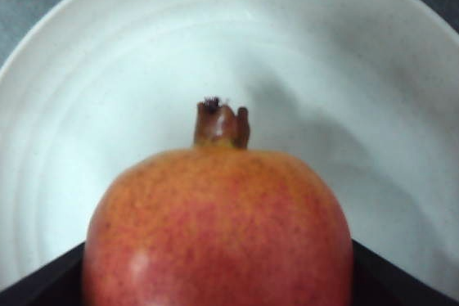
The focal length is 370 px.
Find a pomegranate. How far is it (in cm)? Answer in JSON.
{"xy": [218, 254], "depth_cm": 7.6}
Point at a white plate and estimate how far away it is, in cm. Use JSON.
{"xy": [350, 77], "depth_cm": 13.8}
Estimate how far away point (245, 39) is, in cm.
14.4
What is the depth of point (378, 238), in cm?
13.7
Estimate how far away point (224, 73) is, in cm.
14.7
